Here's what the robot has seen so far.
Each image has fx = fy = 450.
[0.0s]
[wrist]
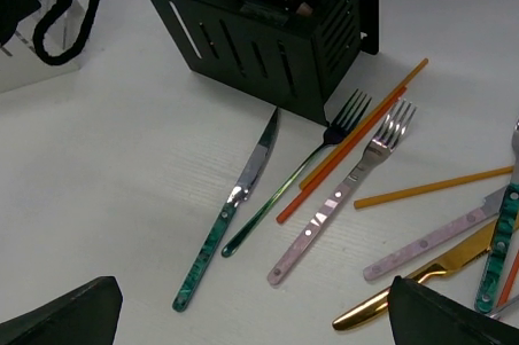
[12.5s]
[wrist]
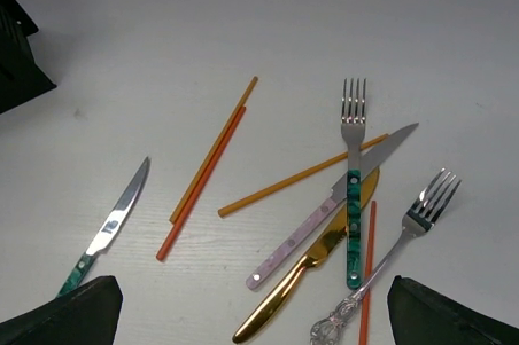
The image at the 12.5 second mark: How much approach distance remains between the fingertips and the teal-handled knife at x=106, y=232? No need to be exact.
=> The teal-handled knife at x=106, y=232 is 8 inches ahead.
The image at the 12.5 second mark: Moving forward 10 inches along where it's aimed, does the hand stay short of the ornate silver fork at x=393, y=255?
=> no
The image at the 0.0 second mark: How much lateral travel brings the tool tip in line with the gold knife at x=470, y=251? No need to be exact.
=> 7 inches to the right, approximately.
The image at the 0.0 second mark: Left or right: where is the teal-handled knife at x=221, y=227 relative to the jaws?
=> Left.
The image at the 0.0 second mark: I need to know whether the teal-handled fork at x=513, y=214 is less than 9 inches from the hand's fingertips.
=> no
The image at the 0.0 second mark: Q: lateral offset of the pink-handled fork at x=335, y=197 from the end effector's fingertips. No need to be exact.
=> It comes to 3 inches to the right.
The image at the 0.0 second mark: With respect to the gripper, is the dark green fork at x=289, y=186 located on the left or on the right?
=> Right!
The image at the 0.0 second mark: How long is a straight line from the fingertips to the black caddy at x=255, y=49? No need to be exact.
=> Distance is 12 inches.
